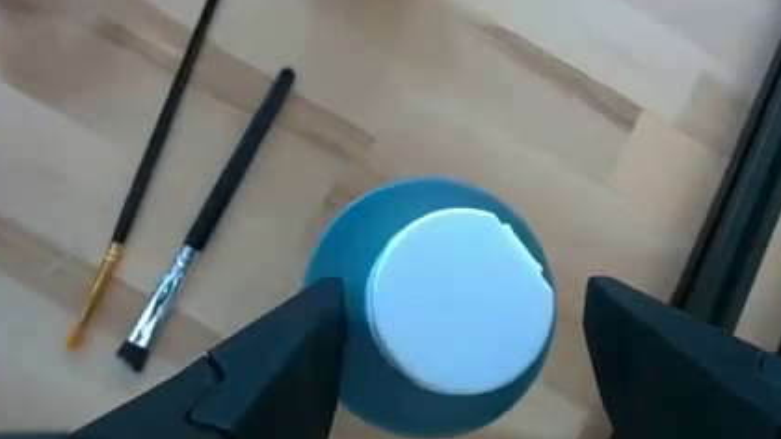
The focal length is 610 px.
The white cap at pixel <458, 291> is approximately 0.028 m in width.
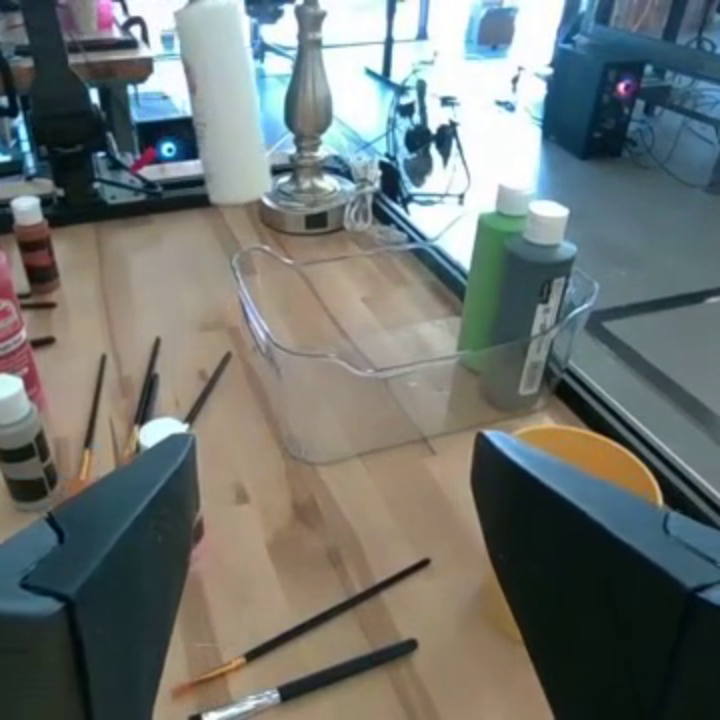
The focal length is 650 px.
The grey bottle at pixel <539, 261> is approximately 0.045 m in width.
